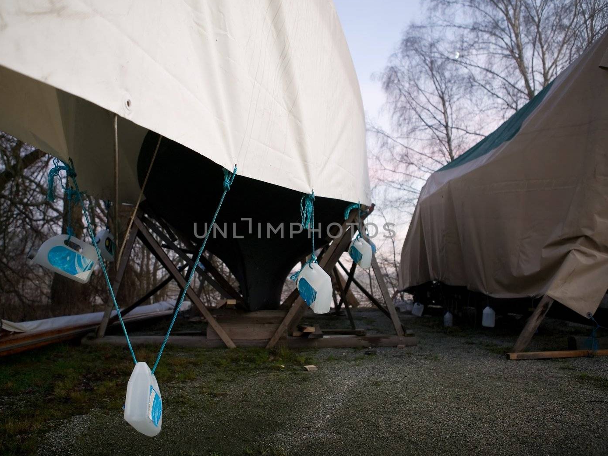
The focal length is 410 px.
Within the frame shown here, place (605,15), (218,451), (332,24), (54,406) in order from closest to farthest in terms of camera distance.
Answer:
(218,451) → (54,406) → (332,24) → (605,15)

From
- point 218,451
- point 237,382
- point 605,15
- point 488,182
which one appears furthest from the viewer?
point 605,15

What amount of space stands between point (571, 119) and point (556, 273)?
4.23 feet

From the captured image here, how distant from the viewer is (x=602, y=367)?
2.71 m

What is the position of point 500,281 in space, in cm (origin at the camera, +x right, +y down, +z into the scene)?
(194, 53, 409)

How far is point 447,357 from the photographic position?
10.4ft

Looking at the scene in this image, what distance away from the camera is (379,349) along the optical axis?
353 cm

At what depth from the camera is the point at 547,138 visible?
3.59m

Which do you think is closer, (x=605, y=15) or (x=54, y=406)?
(x=54, y=406)

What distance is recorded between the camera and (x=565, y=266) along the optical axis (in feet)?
10.2

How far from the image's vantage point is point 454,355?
3.23 meters

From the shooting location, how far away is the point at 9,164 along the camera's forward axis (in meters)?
5.11

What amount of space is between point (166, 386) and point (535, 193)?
3.39 meters

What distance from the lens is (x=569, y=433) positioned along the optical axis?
1712 mm

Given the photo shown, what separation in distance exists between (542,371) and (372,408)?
131 cm

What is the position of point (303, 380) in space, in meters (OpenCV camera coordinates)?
(-0.01, 0.96, 2.56)

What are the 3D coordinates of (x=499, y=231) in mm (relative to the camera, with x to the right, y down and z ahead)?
(1925, 31, 4078)

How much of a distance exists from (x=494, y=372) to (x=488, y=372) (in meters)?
0.04

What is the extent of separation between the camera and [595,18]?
8.47 meters

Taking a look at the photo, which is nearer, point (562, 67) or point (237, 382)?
point (237, 382)

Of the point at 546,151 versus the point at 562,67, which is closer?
the point at 546,151

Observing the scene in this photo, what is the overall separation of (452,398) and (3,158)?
5855 millimetres

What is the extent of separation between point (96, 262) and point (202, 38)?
1640 mm
